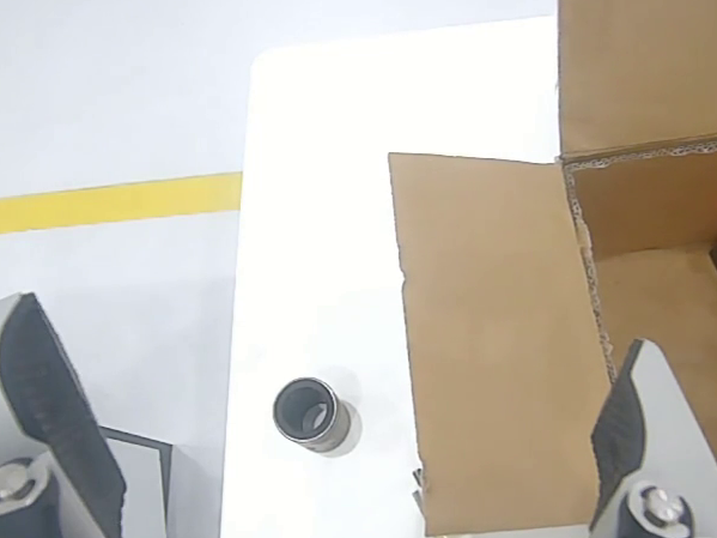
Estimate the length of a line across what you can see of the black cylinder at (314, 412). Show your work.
Actual span: about 4.8 cm
Edges: (290, 439), (334, 393)
Span in pixels = sqrt((334 - 290)^2 + (439 - 393)^2) = 64 px
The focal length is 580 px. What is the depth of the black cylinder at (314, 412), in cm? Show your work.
Distance from the camera = focal length * actual span / span in pixels = 580 * 4.8 / 64 = 43.5 cm
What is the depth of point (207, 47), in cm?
148.2
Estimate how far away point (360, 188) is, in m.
0.58
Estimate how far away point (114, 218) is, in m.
1.33
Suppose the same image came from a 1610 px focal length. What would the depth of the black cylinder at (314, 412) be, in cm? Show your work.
Distance from the camera = focal length * actual span / span in pixels = 1610 * 4.8 / 64 = 120.8 cm
